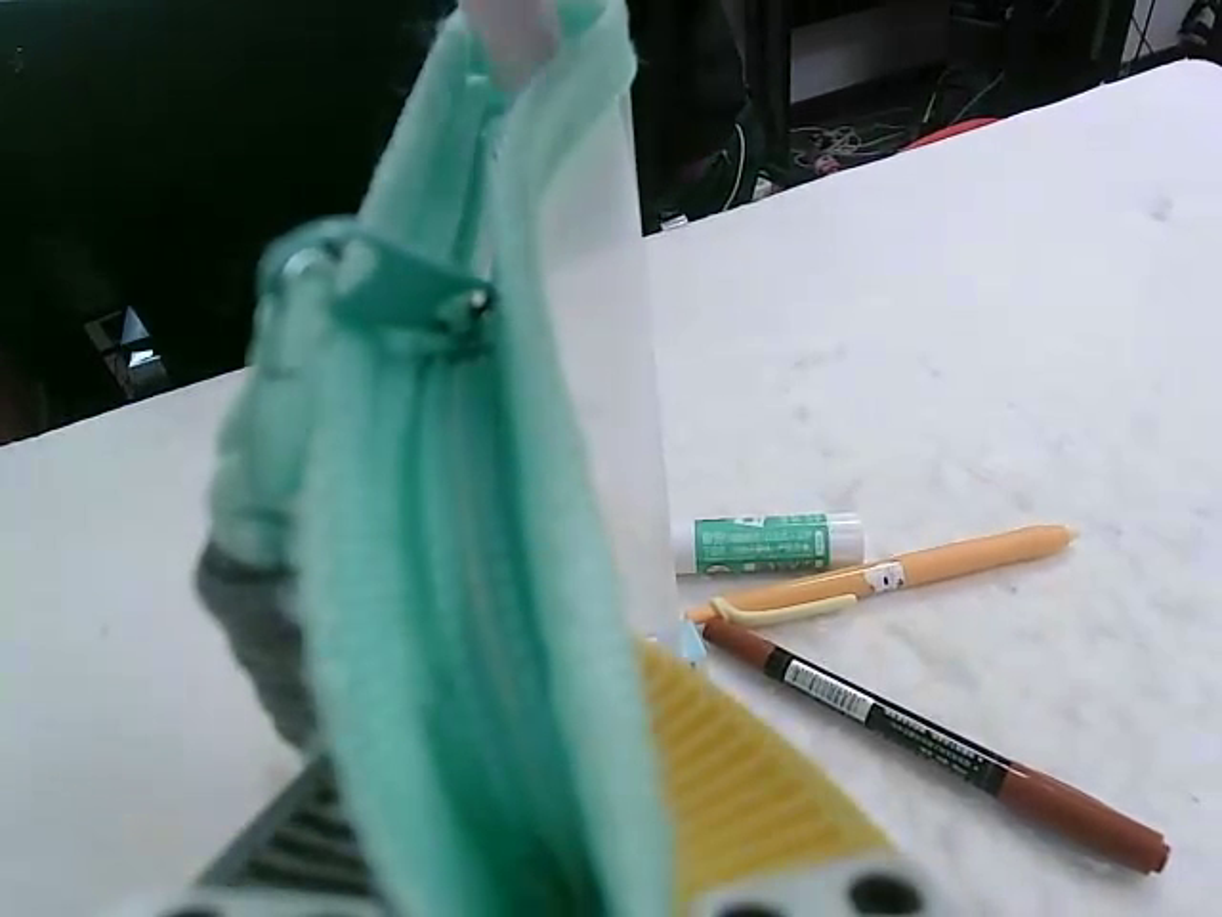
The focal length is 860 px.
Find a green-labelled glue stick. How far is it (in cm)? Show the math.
Position in the image: (774, 545)
Endpoints: (768, 515), (770, 571)
Apparent size = √((770 − 768)² + (571 − 515)²) = 56 px
True size ≈ 2.0 cm
Depth = focal length × true size ÷ apparent size = 860 × 2.0 ÷ 56 = 30.7 cm
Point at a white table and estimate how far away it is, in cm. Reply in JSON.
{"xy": [993, 344], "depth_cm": 40.4}
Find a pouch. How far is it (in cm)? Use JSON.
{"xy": [480, 575], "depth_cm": 11.9}
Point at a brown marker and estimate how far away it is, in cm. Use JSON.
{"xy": [936, 742], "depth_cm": 25.1}
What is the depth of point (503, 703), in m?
0.12
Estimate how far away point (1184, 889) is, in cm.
22.2
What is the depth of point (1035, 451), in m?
0.35
